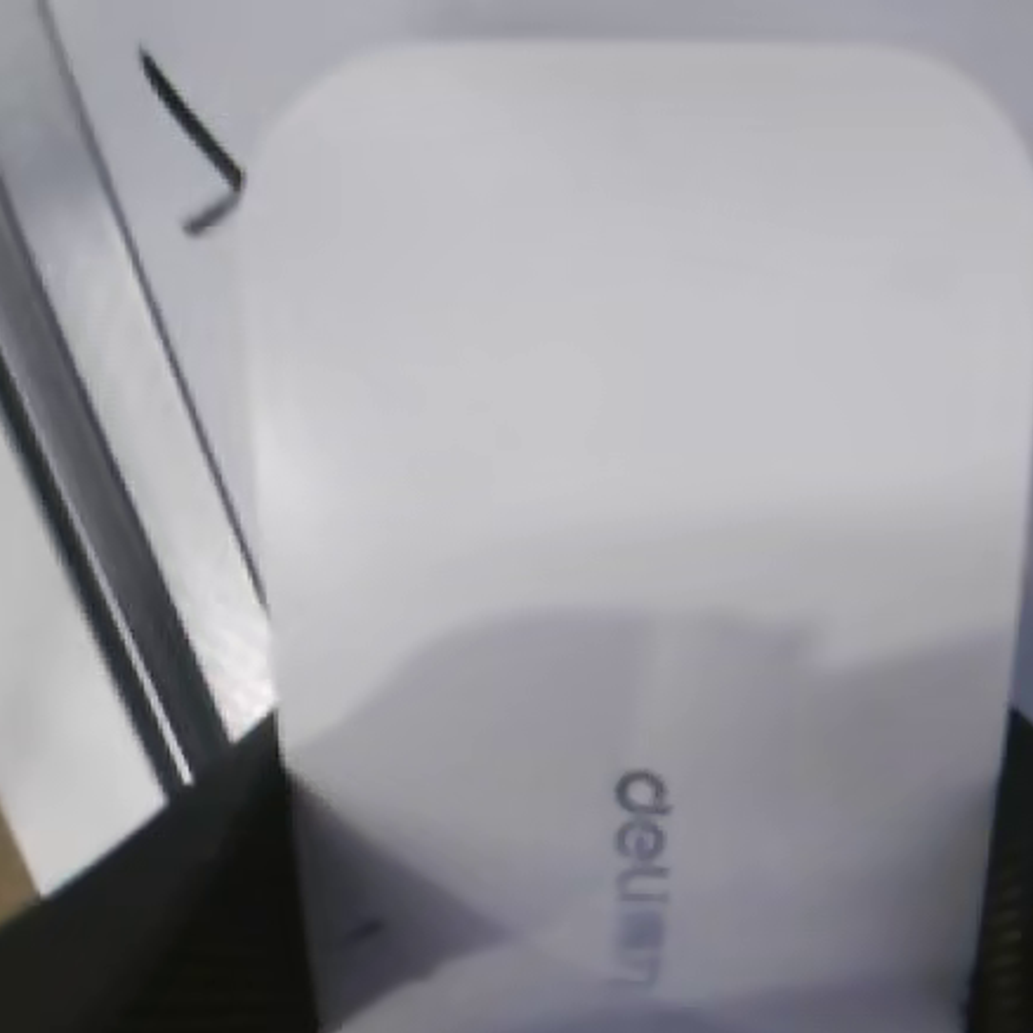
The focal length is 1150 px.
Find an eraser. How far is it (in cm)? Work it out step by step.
Position in the image: (645, 472)
Edge pixels: (270, 586), (1020, 586)
Apparent size = 1020 - 270 = 750 px
Actual size ~ 6.0 cm
Distance = focal length * actual size / apparent size = 1150 * 6.0 / 750 = 9.2 cm
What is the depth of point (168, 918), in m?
0.078
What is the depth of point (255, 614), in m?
0.144
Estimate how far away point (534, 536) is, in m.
0.091
